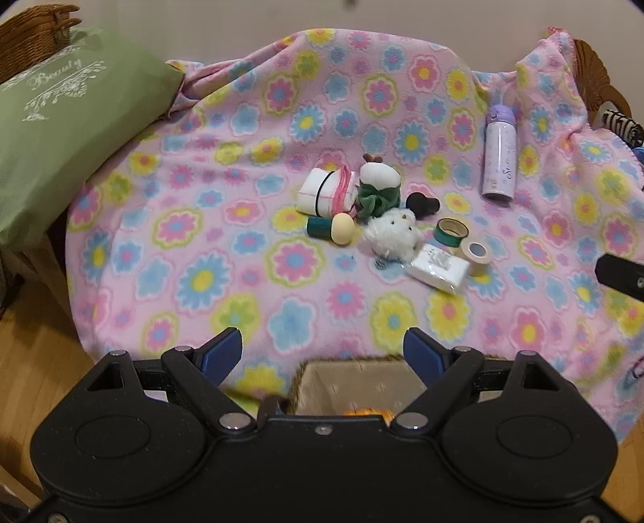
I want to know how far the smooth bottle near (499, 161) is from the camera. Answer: 45.5 centimetres.
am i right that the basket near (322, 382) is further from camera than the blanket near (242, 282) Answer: No.
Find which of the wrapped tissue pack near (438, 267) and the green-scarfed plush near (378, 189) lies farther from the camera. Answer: The green-scarfed plush.
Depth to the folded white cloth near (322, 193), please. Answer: 38.8 centimetres.
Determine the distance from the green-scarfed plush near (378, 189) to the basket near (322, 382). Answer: 25.7 centimetres.
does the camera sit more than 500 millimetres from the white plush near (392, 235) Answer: No.
